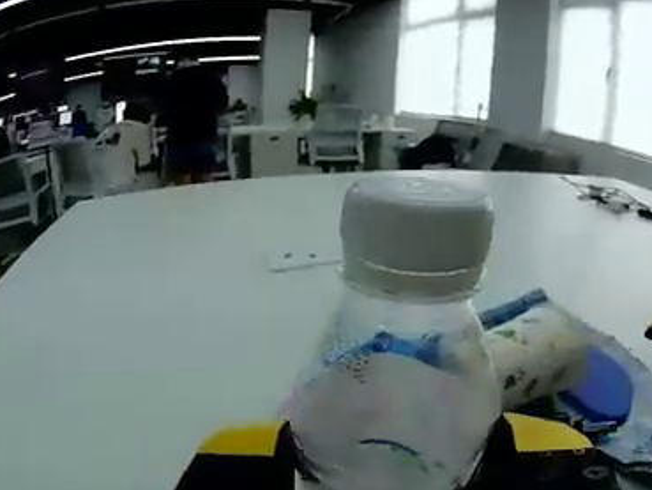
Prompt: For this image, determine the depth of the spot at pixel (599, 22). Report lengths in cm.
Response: 177.3 cm

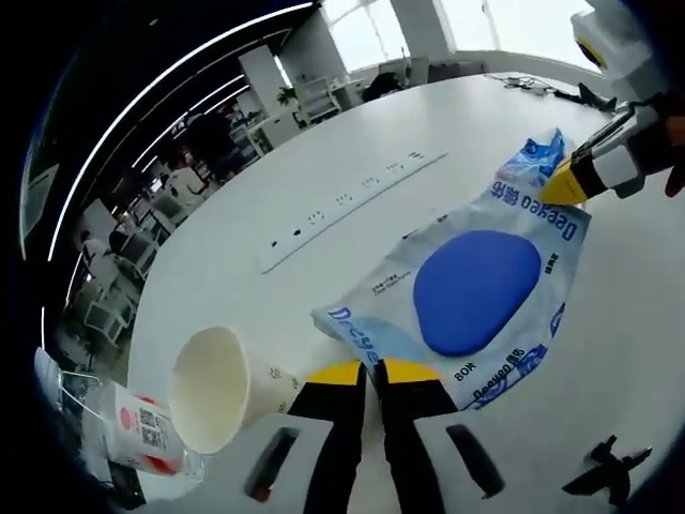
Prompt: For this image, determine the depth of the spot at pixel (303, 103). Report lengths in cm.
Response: 222.5 cm

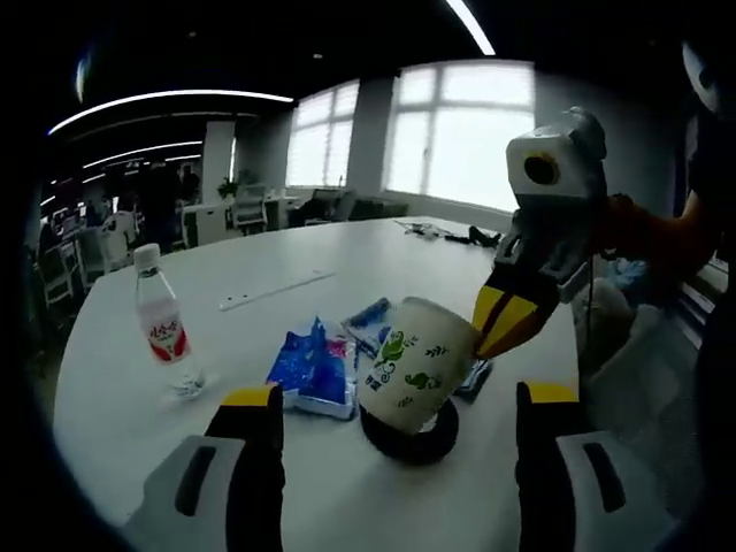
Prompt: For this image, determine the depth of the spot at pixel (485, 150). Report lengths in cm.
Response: 206.9 cm

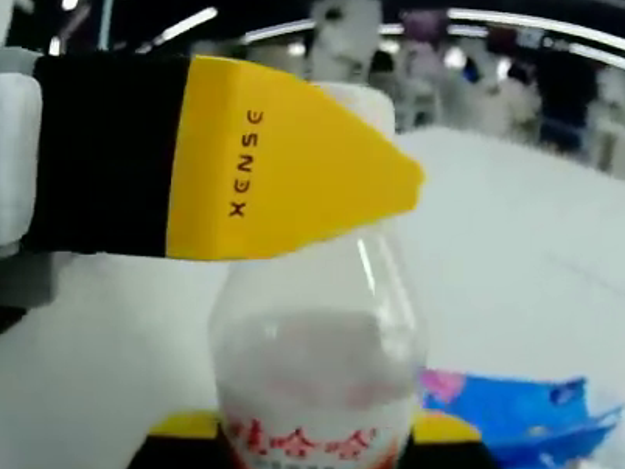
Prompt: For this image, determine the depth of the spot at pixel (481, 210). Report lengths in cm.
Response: 41.2 cm

